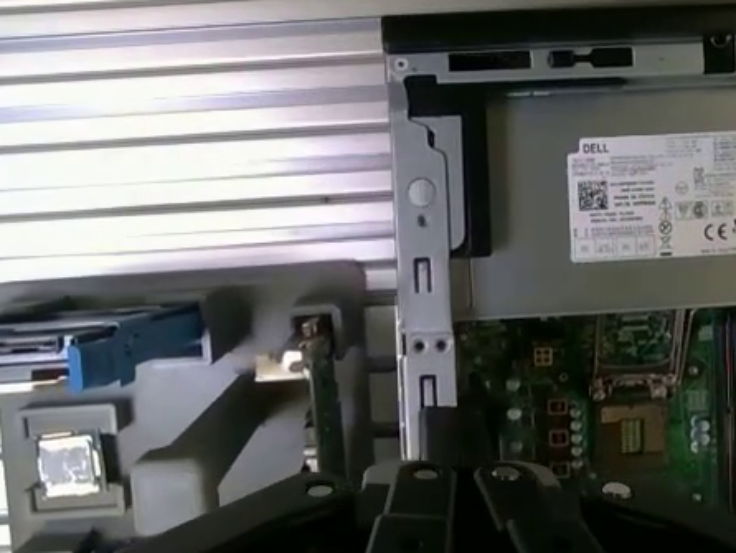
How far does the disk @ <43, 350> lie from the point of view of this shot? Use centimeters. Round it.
24 cm
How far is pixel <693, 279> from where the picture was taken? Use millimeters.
221 mm
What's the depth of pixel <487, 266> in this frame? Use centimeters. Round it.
22 cm
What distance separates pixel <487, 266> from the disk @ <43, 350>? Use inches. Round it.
6 in
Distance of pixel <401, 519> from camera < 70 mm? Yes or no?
No
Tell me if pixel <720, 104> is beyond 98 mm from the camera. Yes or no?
Yes
